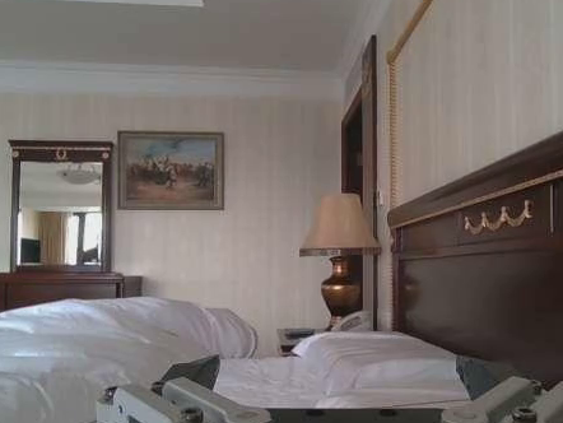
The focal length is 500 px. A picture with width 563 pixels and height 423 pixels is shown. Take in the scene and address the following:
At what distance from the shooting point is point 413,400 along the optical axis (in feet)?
2.912

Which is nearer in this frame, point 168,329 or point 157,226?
point 168,329

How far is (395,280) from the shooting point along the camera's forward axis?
2.098 m

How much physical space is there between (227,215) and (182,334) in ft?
7.611

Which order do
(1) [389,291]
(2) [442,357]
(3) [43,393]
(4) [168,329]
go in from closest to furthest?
1. (3) [43,393]
2. (2) [442,357]
3. (4) [168,329]
4. (1) [389,291]

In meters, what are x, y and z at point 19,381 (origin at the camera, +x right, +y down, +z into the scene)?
(-0.508, 0.332, 0.977)

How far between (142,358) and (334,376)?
1.747 feet

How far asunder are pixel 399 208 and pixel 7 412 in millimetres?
1546

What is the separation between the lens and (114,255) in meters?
3.852

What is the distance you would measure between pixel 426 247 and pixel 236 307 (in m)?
2.325

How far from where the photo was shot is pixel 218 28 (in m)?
3.371

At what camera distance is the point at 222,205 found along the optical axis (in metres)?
3.918

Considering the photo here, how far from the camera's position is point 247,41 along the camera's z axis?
3.546 meters

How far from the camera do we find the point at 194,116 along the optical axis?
13.102ft

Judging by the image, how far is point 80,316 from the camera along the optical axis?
1.317 metres

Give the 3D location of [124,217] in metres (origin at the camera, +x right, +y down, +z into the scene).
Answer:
(-1.190, 0.049, 3.889)

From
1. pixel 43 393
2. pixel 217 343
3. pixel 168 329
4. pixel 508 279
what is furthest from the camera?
pixel 217 343

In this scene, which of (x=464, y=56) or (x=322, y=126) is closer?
(x=464, y=56)

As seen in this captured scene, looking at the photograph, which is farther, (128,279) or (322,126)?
(322,126)

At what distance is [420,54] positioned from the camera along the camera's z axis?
6.706 ft

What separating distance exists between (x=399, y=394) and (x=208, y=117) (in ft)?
10.954

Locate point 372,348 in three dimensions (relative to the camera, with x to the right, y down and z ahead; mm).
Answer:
(283, 425, 1507)

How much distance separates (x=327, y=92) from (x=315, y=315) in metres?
1.775
